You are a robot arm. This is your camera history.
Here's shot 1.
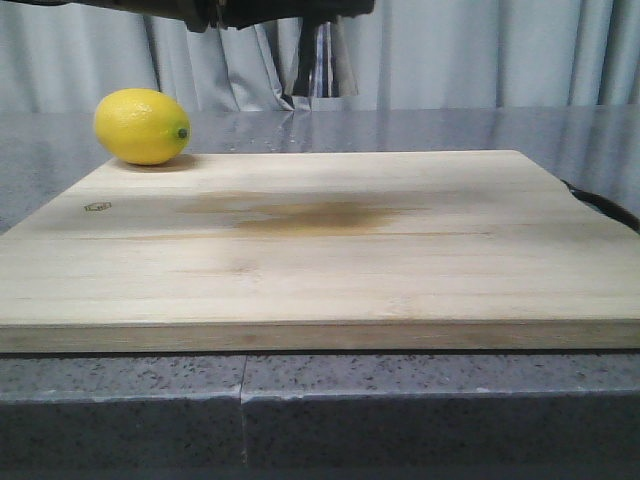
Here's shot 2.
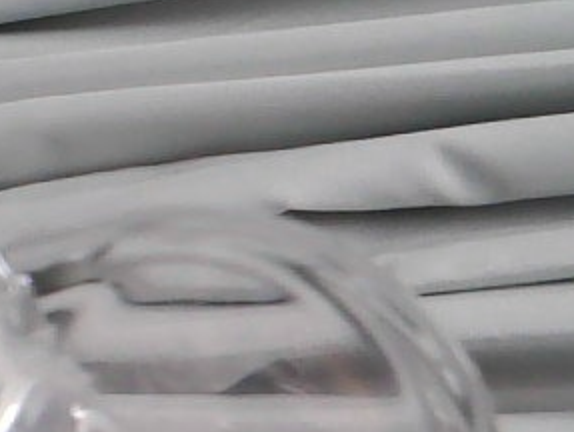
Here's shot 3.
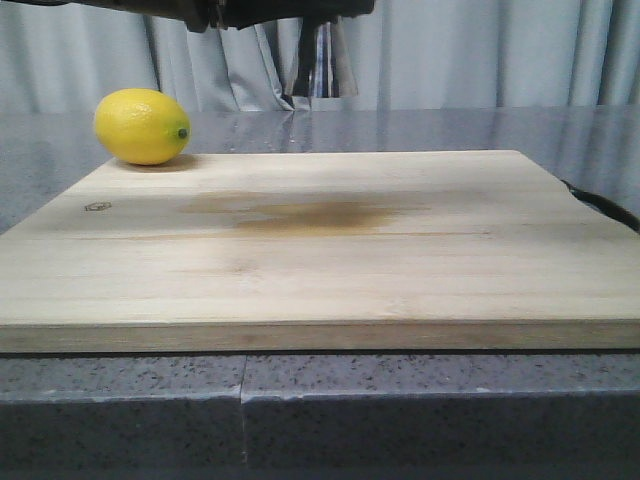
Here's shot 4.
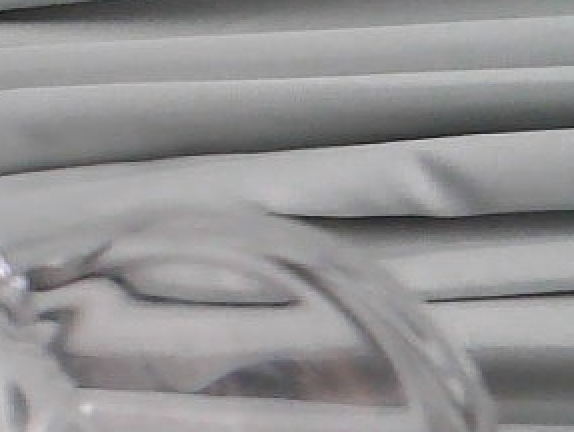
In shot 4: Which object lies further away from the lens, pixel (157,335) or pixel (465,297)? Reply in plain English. Of the two, pixel (157,335) and pixel (465,297), the farther is pixel (465,297).
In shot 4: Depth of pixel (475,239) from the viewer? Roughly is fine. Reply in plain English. The distance from the camera to pixel (475,239) is 23 inches.
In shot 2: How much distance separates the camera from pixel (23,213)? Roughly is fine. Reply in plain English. Pixel (23,213) sits 23 inches from the camera.
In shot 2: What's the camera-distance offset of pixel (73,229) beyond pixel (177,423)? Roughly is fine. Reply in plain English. Subtracting the depth of pixel (177,423) from that of pixel (73,229) gives 18 inches.
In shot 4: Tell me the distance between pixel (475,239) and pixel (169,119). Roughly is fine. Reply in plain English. A string stretched from pixel (475,239) to pixel (169,119) would measure 8 inches.
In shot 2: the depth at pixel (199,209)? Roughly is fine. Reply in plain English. Pixel (199,209) is at a depth of 22 inches.
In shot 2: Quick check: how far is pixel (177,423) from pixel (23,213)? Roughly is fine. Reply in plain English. The 3D distance between pixel (177,423) and pixel (23,213) comes to 20 inches.
